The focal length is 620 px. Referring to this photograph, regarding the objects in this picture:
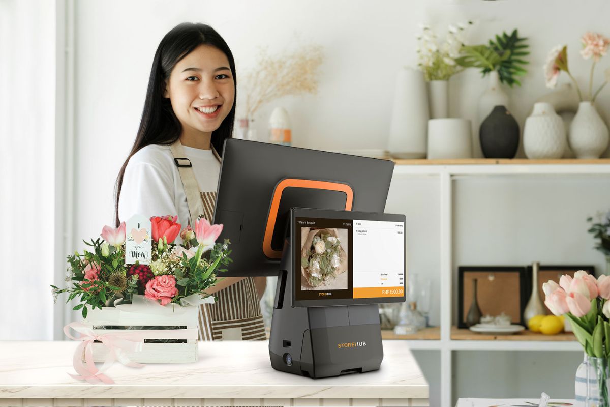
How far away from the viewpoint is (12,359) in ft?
3.88

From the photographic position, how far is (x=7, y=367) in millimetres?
1122

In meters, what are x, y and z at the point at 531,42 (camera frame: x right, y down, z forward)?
(1.16, -0.82, 3.16)

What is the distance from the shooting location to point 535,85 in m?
3.15

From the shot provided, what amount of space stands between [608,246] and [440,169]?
35.4 inches

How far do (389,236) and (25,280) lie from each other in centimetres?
229

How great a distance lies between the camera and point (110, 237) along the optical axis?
3.68ft

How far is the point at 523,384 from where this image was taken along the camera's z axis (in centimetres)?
313

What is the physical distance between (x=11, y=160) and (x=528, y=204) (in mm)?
2506

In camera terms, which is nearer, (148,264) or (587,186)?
(148,264)

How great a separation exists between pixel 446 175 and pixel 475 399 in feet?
4.32

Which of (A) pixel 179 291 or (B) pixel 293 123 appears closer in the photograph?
(A) pixel 179 291

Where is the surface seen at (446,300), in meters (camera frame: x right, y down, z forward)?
(0.65, 0.45, 2.85)

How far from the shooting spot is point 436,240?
3193 mm

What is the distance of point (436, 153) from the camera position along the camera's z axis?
9.74 feet

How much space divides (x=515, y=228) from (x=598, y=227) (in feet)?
1.28

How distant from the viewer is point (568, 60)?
10.3 feet

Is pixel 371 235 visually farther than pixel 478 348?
No

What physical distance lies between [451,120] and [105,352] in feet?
7.28

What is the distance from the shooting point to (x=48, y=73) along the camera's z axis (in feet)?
10.3

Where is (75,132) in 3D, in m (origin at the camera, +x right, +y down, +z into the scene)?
(-1.22, -0.38, 3.29)
